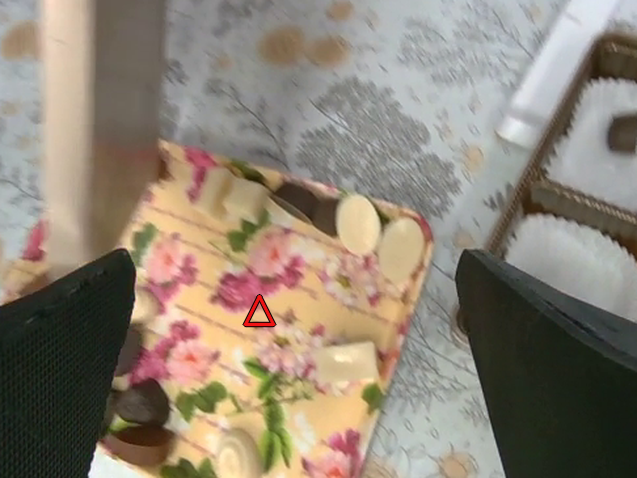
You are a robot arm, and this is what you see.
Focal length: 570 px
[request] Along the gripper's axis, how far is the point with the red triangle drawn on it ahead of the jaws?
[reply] 10.1 cm
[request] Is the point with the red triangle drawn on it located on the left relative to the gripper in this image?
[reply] yes
